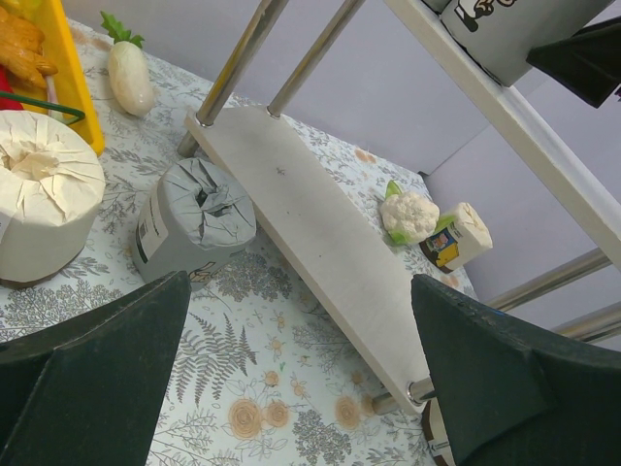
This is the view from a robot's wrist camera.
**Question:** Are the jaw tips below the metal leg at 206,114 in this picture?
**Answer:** Yes

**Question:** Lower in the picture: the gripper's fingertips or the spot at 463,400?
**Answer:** The spot at 463,400

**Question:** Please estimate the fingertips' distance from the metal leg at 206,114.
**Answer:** Approximately 43 centimetres

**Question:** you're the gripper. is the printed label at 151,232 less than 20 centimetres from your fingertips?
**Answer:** No

